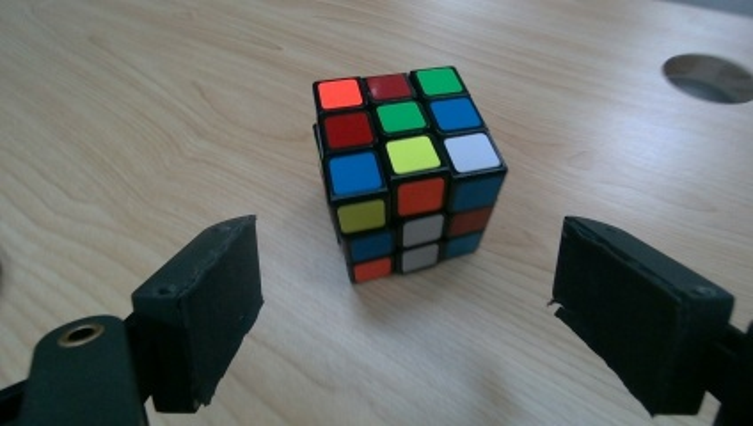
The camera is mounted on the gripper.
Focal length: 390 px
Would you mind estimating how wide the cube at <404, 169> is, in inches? 2.2 inches
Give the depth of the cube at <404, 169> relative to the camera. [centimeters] 11.7 centimeters
